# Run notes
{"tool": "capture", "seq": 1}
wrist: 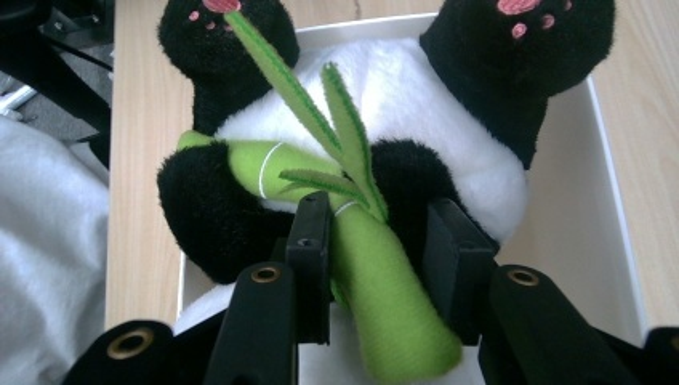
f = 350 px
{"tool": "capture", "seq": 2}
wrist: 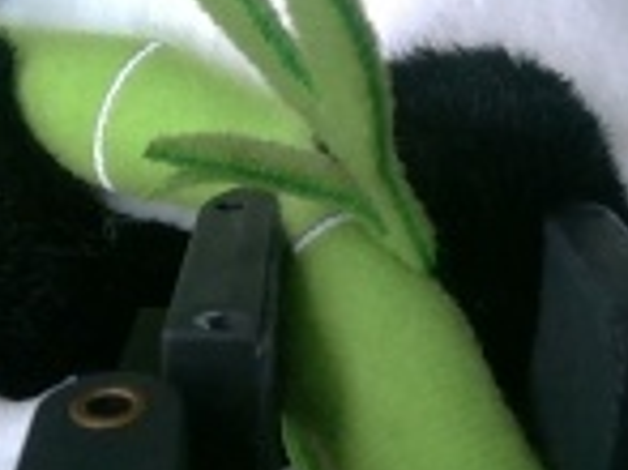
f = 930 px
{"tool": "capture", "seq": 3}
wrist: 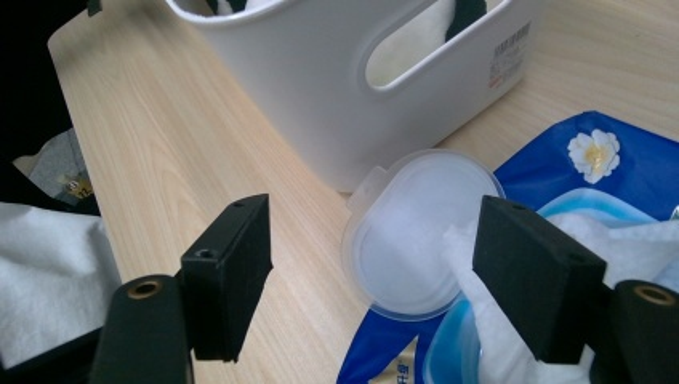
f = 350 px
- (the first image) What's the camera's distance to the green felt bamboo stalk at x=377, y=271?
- 8.2 cm.
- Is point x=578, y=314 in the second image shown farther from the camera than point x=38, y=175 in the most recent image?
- No.
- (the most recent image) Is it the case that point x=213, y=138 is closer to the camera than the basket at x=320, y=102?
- No.
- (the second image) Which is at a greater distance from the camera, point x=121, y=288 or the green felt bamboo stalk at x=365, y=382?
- Point x=121, y=288.
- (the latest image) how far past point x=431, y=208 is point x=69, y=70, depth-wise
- 27.5 cm.
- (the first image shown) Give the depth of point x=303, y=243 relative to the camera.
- 7.6 cm.
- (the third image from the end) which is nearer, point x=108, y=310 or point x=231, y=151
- Point x=231, y=151.
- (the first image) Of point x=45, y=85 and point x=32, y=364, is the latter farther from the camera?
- No.
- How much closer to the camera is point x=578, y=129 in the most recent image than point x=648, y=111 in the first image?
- 12.4 cm.
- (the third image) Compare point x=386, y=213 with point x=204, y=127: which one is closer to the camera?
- Point x=386, y=213.
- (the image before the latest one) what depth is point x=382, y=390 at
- 8.4 cm.
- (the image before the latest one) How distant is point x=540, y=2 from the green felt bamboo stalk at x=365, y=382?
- 4.9 cm.
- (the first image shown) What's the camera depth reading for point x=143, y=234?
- 32.5 cm.
